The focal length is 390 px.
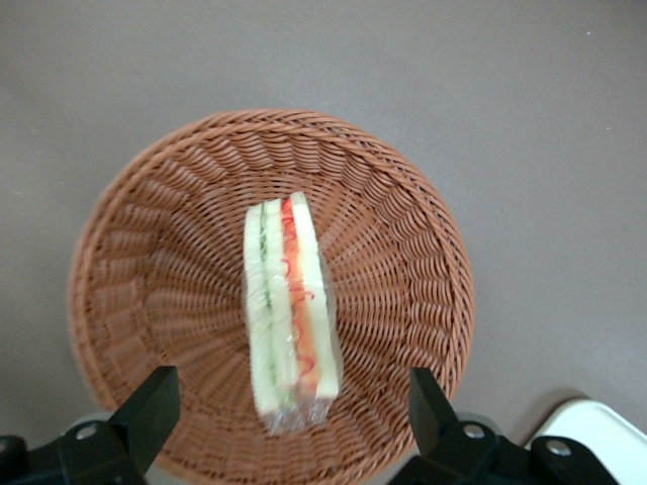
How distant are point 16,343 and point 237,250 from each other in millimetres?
208

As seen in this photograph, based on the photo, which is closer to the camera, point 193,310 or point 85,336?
point 85,336

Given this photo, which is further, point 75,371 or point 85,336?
point 75,371

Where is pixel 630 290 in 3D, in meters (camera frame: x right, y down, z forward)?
(0.269, 0.038, 0.345)

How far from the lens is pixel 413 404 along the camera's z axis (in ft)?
0.449

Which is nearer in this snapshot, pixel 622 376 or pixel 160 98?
pixel 160 98

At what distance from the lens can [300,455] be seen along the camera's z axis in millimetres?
314

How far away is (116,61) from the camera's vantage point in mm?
310

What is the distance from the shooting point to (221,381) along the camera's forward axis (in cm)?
32.9

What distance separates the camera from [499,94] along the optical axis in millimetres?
322

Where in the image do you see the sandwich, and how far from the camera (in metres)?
(288,312), 0.237 metres

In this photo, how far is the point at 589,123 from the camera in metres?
0.327

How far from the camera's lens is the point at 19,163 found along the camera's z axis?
1.038ft

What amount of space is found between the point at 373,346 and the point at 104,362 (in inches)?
8.17

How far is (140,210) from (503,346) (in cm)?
32.2

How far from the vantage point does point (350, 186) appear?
31.1cm

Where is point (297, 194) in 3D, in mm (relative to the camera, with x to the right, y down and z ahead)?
(-21, -39, 285)

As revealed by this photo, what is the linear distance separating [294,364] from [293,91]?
21.5 centimetres
